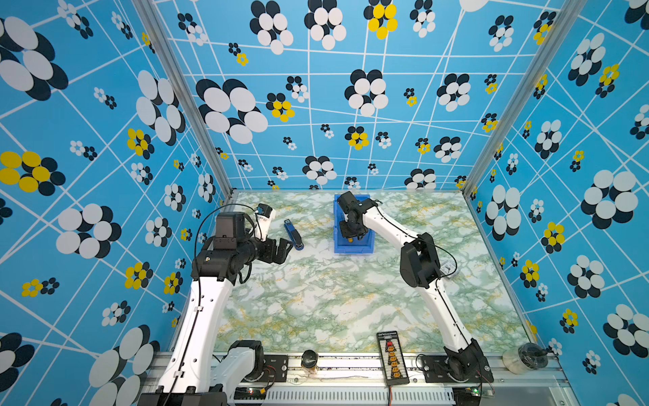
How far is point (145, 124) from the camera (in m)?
0.730
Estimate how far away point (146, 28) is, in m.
0.719
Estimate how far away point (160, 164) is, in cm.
80.4
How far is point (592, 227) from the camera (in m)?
0.661
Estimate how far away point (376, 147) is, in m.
1.078
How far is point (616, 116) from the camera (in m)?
0.611
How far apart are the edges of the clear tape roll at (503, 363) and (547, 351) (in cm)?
14.1
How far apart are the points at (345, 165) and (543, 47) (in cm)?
76.7
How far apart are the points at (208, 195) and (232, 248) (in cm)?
67.1
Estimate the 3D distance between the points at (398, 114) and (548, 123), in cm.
47.7
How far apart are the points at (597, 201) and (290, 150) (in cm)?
100.9
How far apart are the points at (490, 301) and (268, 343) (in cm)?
77.5
